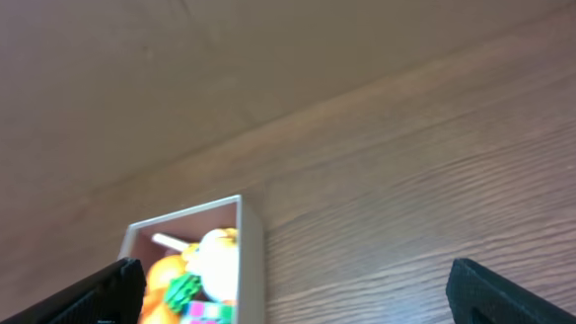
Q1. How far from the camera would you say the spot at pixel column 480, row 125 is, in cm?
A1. 49.9

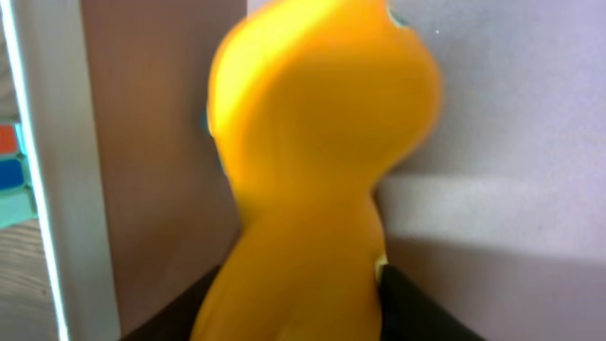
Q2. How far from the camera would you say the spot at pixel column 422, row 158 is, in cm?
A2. 12.5

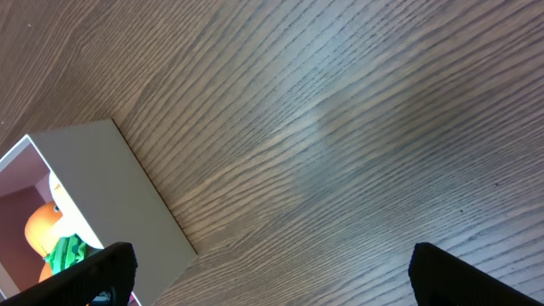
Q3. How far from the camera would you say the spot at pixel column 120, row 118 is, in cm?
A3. 32.6

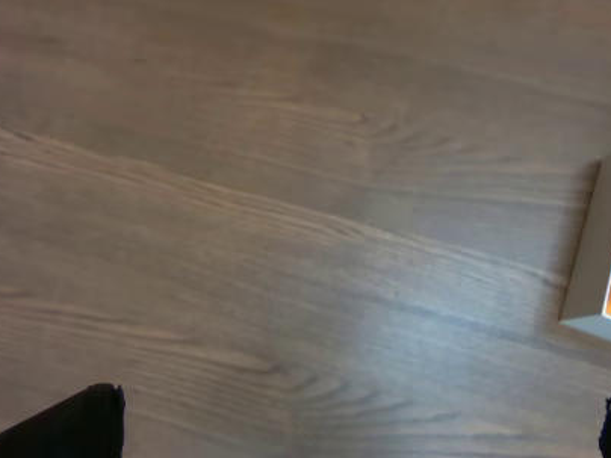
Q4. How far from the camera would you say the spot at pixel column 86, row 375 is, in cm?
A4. 50.6

